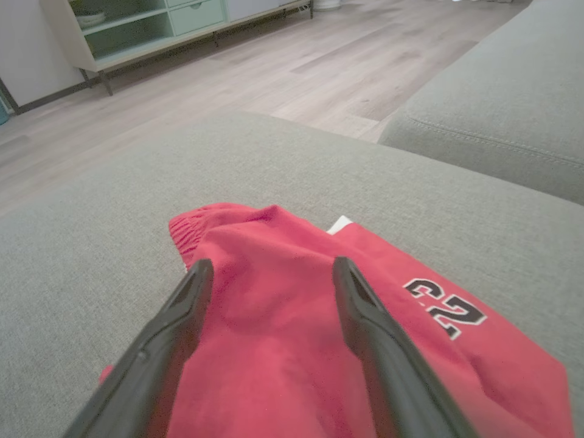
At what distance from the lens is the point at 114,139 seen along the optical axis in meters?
1.308

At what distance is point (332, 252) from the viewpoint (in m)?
0.142

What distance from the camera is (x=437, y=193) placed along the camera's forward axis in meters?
0.273

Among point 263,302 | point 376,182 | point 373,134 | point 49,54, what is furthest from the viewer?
point 49,54

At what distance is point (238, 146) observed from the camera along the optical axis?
371mm

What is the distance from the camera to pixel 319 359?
10.8 cm

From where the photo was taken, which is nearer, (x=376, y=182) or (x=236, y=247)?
(x=236, y=247)

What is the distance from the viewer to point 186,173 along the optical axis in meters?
0.331

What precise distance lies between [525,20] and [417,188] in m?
0.844

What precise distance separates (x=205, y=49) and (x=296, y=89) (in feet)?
3.906

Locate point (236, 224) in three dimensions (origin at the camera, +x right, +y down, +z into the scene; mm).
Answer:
(-28, 3, 150)

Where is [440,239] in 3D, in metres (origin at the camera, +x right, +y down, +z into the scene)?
(0.107, 0.015, 0.224)

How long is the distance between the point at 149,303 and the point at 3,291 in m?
0.149

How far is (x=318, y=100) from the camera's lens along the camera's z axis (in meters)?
1.412

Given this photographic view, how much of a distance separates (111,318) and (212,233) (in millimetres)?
121

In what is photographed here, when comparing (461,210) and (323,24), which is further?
(323,24)

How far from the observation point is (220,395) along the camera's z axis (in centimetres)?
10.0

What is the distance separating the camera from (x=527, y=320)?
170 millimetres

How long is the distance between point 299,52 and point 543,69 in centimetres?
177.6

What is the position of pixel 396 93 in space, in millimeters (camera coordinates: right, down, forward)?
(458, -547, 1397)

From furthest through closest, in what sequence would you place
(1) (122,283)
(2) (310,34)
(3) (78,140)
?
1. (2) (310,34)
2. (3) (78,140)
3. (1) (122,283)

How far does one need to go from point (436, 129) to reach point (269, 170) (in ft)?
0.931

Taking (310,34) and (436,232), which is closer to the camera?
(436,232)
